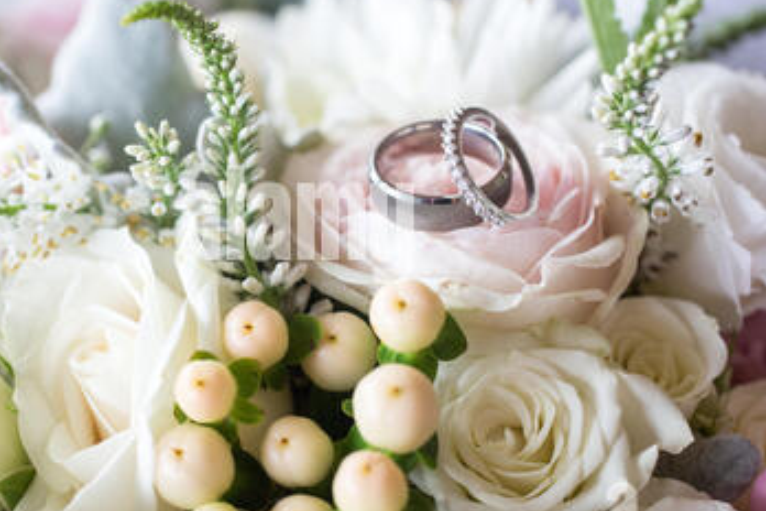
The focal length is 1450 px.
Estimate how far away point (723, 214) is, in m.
0.214
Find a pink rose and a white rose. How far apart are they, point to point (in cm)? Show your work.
Pink rose: at (483, 256), depth ≈ 20.4 cm
White rose: at (100, 386), depth ≈ 19.4 cm
Gap across the image ≈ 5.5 cm
Depth gap = 20.4 − 19.4 = 1.0 cm
Straight-line distance = √(gap across the image² + depth gap²) = √(5.5² + 1.0²) = 5.6 cm
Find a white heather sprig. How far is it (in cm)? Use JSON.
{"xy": [227, 159], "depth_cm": 20.1}
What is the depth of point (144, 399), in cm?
19.0
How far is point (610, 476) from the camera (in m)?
0.189
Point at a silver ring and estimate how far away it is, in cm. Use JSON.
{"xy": [432, 203], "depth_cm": 20.8}
